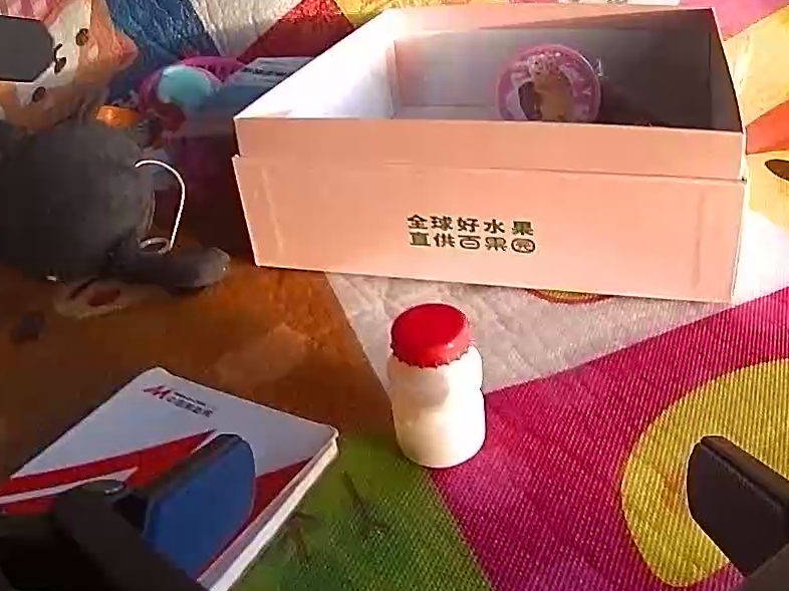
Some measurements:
To bring the red cap at (427, 334) over to the pink cardboard box at (382, 158), does the robot need to move it down or up in the image?
A: down B: up
B
I'm curious, is the red cap at (427, 334) narrower than 1 cm?
A: No B: Yes
A
